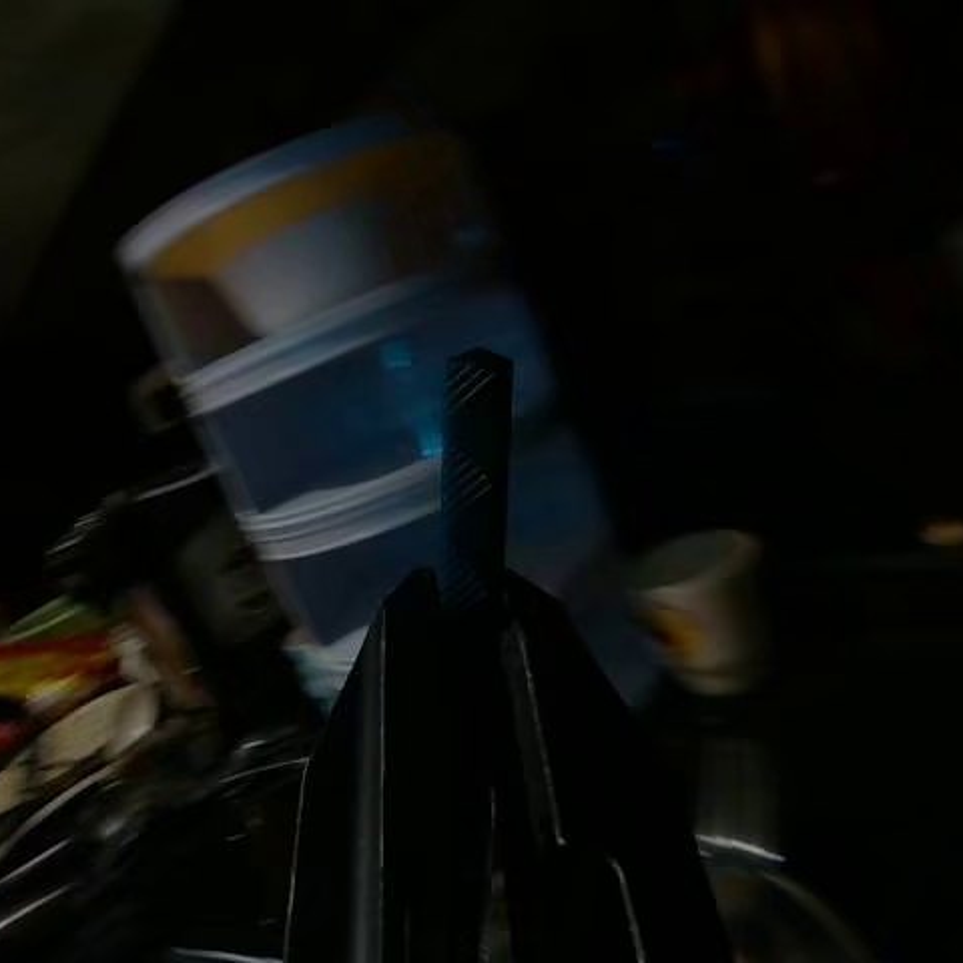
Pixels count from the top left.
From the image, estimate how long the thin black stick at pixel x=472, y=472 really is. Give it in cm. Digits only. 3.1
